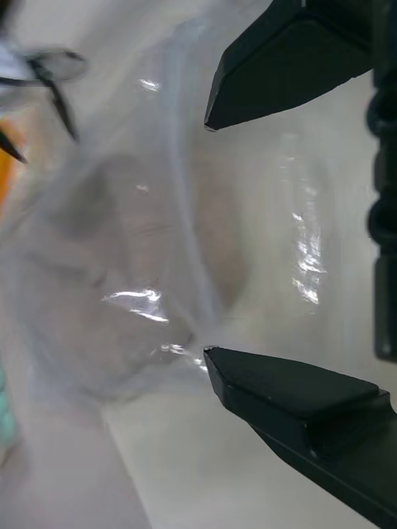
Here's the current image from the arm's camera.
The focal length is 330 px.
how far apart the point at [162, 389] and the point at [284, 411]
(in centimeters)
approx 22.3 centimeters
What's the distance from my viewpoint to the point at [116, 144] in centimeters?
About 33.7 centimeters from the camera.
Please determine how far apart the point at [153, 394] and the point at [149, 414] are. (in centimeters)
Around 1.7 centimeters.
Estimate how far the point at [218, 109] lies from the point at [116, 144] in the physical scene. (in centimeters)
I'd say 27.5 centimeters.
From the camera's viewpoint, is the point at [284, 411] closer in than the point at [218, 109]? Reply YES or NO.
YES
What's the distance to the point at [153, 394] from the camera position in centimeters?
The point at [153, 394] sits about 27.0 centimeters away.
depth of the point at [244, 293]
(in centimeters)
Estimated at 24.0 centimeters.
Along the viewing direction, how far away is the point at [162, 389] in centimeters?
Around 26.6 centimeters.
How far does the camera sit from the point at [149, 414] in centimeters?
27.0 centimeters from the camera.
